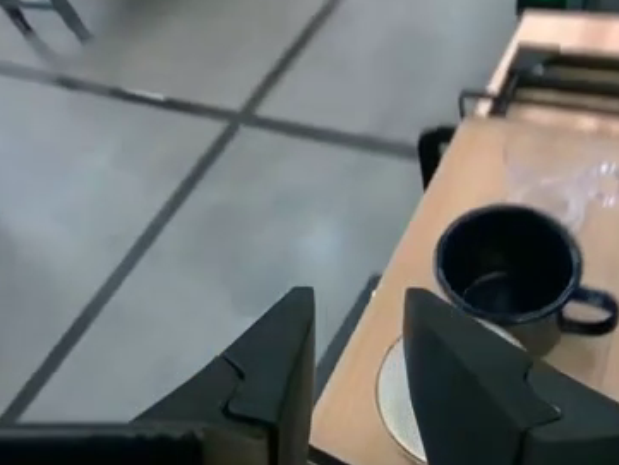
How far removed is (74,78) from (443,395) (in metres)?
3.304

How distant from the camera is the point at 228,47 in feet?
9.180

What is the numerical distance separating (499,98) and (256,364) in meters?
0.825

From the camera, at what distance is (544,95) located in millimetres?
808

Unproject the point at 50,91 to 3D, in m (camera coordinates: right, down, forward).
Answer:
(-1.386, -0.755, 2.964)

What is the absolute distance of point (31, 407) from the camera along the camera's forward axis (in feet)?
5.791

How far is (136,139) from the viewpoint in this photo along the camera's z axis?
2505 mm

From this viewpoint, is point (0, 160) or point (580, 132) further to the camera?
point (0, 160)

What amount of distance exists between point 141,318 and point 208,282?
251 millimetres

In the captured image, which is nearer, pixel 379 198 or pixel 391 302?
pixel 391 302

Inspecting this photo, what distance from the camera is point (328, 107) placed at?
2.309 meters

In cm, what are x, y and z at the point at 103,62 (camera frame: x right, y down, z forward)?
(-112.1, -92.7, 301.3)

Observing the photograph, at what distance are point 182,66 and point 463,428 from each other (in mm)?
2940

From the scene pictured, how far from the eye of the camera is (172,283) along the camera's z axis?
1.921 meters

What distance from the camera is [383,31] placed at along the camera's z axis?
2.535 m

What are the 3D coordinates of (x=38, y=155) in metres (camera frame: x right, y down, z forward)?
(-1.284, -0.368, 2.634)

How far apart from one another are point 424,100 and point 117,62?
68.42 inches

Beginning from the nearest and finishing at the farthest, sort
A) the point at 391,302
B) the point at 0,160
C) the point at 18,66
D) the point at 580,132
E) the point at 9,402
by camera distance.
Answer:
the point at 391,302, the point at 580,132, the point at 9,402, the point at 0,160, the point at 18,66

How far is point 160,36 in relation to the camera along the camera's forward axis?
303.5 cm

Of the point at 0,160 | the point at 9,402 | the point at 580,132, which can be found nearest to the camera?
the point at 580,132

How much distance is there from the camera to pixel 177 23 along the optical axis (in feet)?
10.099

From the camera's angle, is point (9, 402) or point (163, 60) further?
point (163, 60)

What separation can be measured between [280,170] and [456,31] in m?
1.017
